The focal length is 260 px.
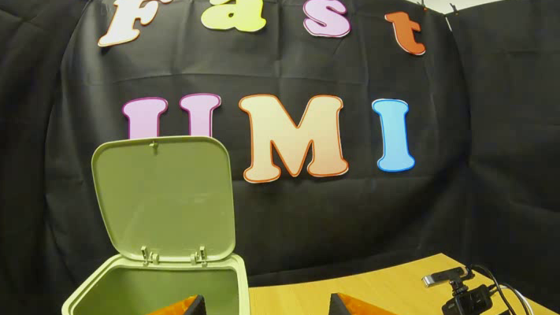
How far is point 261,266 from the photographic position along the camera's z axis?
29.02 inches

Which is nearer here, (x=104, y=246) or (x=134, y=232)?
(x=134, y=232)

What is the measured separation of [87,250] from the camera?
61.9 cm

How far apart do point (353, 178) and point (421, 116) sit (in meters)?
0.39

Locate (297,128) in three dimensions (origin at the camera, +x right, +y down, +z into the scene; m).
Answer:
(0.052, -0.098, 0.743)

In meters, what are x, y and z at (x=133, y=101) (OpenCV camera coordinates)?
(-0.448, -0.205, 0.659)

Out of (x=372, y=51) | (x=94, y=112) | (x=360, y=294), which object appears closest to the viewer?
(x=360, y=294)

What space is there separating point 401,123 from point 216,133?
609 mm

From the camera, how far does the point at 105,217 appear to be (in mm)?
274

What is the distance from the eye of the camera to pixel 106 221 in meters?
0.28

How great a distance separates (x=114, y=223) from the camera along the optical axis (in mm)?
278

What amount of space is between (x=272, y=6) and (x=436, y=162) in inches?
35.22

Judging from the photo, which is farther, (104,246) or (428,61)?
(428,61)

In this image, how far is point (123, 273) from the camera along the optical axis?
27.6cm

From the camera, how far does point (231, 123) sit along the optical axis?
0.71 meters

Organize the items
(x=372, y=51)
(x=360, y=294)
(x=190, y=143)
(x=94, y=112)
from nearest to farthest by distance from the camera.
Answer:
(x=190, y=143) < (x=360, y=294) < (x=94, y=112) < (x=372, y=51)

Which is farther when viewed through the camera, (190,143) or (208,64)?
(208,64)

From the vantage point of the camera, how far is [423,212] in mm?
817

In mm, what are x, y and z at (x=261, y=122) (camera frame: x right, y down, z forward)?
(-53, -118, 726)

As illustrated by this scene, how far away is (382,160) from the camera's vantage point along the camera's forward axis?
2.546 ft

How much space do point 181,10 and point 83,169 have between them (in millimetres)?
715

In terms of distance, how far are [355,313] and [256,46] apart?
2.751 ft

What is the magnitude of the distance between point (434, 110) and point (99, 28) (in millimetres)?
1318
